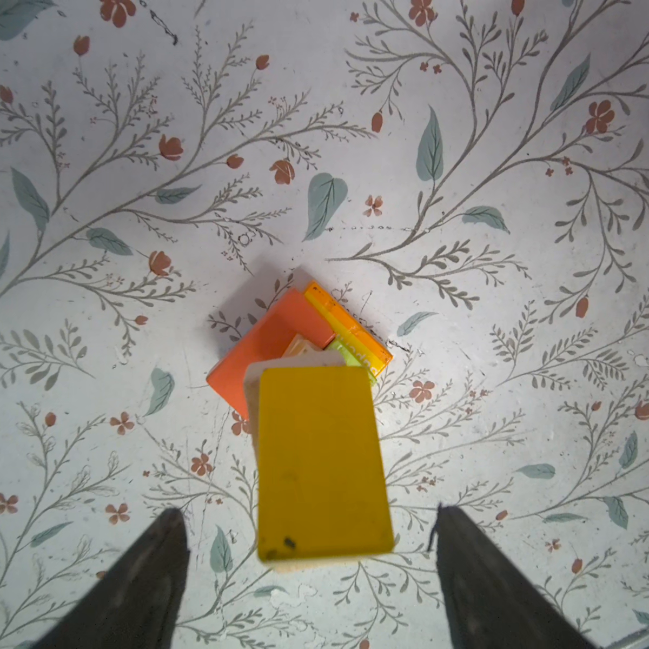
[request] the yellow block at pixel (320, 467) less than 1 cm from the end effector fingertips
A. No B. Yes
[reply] A
